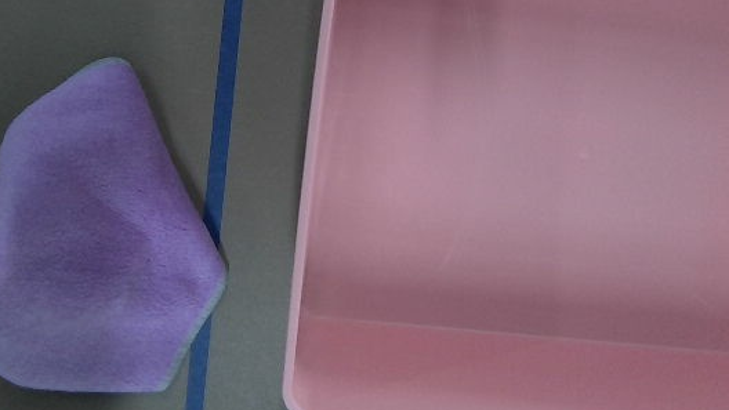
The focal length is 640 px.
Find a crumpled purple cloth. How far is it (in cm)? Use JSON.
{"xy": [87, 257], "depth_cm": 28.9}
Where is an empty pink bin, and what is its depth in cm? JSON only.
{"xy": [529, 147], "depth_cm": 36.2}
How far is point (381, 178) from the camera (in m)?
0.356
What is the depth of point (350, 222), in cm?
35.5
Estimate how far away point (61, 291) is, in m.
0.280
